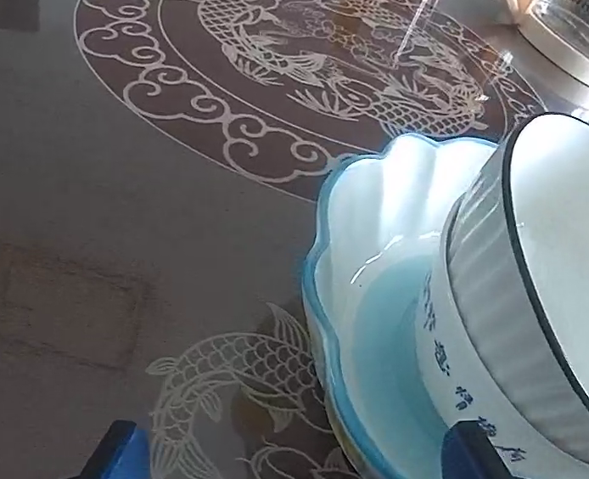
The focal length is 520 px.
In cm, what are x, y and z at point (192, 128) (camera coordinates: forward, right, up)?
(24.6, -4.9, 5.4)

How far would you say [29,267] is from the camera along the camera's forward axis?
0.177 m

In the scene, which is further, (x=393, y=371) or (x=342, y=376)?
(x=393, y=371)

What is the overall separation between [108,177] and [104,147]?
0.063 feet

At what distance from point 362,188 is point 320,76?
149 mm

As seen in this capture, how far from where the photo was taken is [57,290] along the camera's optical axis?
0.174 m

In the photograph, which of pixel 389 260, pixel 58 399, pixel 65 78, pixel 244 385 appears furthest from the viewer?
pixel 65 78

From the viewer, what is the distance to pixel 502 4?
0.554m

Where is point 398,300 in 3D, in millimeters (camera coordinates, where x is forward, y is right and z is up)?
(205, 42, -24)

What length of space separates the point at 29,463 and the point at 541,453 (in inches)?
5.90

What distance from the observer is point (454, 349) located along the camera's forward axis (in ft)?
0.446

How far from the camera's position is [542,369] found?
0.347 ft

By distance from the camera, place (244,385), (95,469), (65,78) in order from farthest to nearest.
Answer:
(65,78) → (244,385) → (95,469)

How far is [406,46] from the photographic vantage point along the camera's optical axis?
14.74 inches

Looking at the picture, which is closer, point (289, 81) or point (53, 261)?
point (53, 261)

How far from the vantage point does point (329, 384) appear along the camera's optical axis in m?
0.127

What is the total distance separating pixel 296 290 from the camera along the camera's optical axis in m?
0.205

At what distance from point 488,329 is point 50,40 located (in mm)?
273

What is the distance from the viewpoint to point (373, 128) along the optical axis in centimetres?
29.0

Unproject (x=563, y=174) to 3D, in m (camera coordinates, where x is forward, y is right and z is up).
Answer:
(0.158, 0.090, 0.024)

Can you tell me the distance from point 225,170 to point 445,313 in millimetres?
131

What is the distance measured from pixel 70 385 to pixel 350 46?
287mm

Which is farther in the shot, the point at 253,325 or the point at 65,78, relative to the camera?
the point at 65,78
